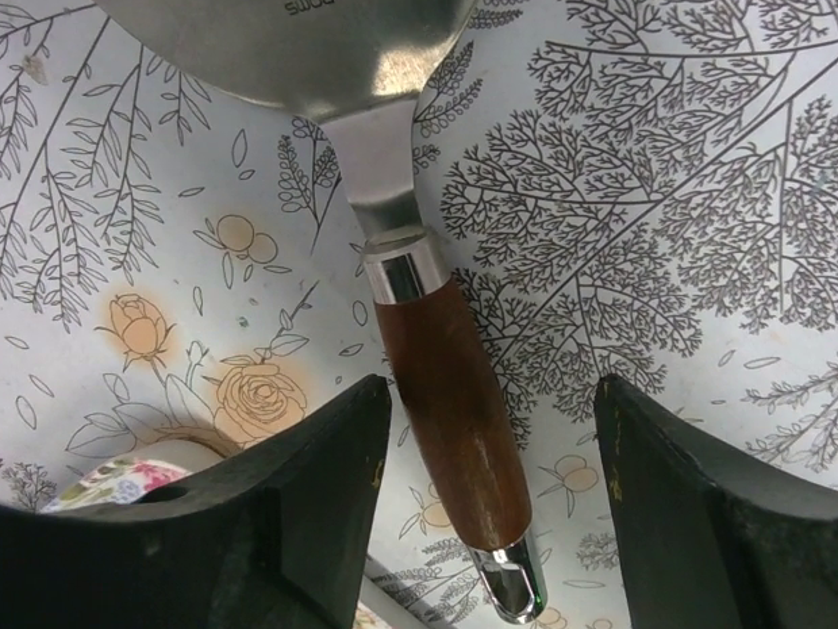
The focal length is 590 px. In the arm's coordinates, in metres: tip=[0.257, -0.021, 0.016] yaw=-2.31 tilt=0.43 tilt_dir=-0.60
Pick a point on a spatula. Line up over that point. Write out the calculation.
Spatula: pixel (327, 52)
Spot straight below the gripper: (491, 388)
Gap right in the picture ≈ -0.032 m
Gap up in the picture ≈ 0.079 m
Picture right, in the arm's axes = (cos(yaw), sin(yaw)) = (cos(-2.31), sin(-2.31)) = (-0.674, -0.739)
Picture up, in the arm's axes = (-sin(yaw), cos(yaw)) = (0.739, -0.674)
Move = gap right * picture right + gap up * picture up = -0.032 * (-0.674, -0.739) + 0.079 * (0.739, -0.674) = (0.080, -0.030) m
Target = tip + move = (0.257, -0.021) + (0.080, -0.030) = (0.337, -0.051) m
Distance to move = sqrt(0.080^2 + (-0.030)^2) = 0.085 m
Lined up to begin with (within 0.02 m)? 0.085 >= 0.02, so no
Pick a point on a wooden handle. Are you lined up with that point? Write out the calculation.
Wooden handle: pixel (439, 360)
Spot straight below the gripper: (491, 388)
Gap right in the picture ≈ -0.012 m
Gap up in the picture ≈ 0.010 m
Picture right, in the arm's axes = (cos(yaw), sin(yaw)) = (cos(-2.31), sin(-2.31)) = (-0.674, -0.739)
Picture up, in the arm's axes = (-sin(yaw), cos(yaw)) = (0.739, -0.674)
Move = gap right * picture right + gap up * picture up = -0.012 * (-0.674, -0.739) + 0.010 * (0.739, -0.674) = (0.015, 0.002) m
Target = tip + move = (0.257, -0.021) + (0.015, 0.002) = (0.272, -0.019) m
Distance to move = sqrt(0.015^2 + 0.002^2) = 0.015 m
Lined up (within 0.02 m)? 0.015 < 0.02, so yes
